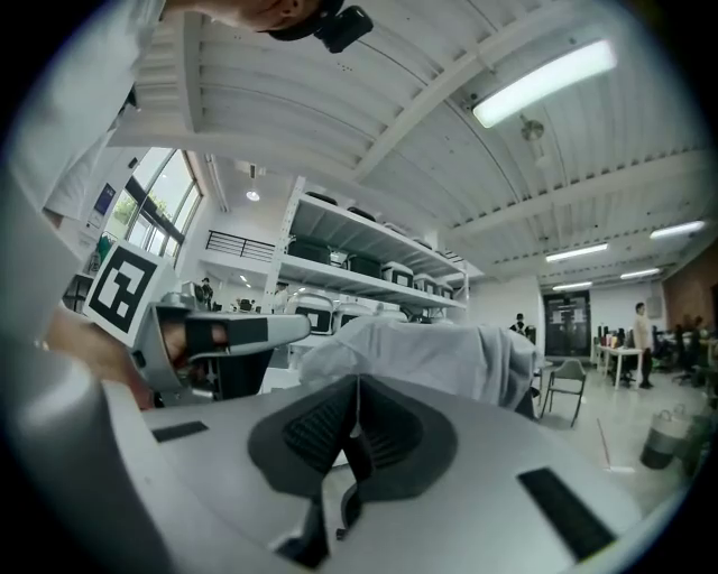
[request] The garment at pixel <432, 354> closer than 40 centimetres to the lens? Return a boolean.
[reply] True
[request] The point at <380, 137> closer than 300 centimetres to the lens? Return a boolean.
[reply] True
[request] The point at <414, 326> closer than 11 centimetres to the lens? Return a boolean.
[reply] False
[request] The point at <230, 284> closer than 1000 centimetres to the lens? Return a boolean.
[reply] True
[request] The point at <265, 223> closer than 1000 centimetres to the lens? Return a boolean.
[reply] True
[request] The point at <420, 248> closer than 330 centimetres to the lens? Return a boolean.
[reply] True
